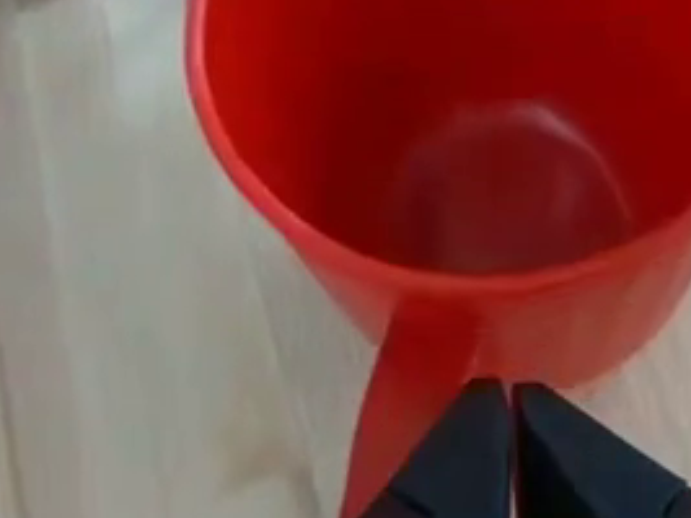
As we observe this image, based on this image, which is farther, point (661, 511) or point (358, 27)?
point (358, 27)

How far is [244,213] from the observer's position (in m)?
0.384

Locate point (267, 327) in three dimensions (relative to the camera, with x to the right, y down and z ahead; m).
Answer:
(-0.032, 0.029, 0.363)

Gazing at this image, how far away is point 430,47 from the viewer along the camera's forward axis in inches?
6.72

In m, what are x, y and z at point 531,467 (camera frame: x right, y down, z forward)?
(0.020, 0.022, 0.089)

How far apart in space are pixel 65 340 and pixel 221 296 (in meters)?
0.070

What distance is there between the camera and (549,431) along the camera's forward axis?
0.087m

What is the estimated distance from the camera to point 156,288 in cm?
38.0

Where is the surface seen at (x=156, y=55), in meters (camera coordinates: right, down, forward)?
(-0.090, -0.098, 0.424)

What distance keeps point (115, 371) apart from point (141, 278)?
0.138 ft

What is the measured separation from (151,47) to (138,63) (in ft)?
0.033

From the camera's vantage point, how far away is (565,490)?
78mm

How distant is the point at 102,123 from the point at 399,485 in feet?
1.219

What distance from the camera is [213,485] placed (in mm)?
344

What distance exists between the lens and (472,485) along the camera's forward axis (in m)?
0.074

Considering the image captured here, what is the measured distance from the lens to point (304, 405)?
1.140 feet

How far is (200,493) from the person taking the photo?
0.344 metres

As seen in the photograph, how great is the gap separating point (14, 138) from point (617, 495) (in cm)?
40.2

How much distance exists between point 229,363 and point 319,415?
45 millimetres
